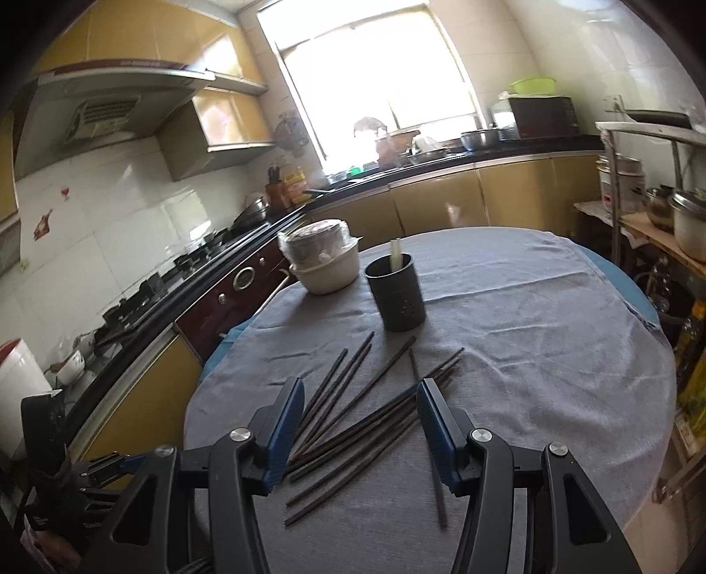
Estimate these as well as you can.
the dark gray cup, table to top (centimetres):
9.8
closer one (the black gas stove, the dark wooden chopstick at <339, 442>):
dark wooden chopstick
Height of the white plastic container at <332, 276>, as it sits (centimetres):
7.8
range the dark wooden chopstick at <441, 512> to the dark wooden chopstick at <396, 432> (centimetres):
10.8
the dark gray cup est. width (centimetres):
7.0
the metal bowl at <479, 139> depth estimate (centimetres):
122.6
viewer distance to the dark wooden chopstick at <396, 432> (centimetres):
27.3
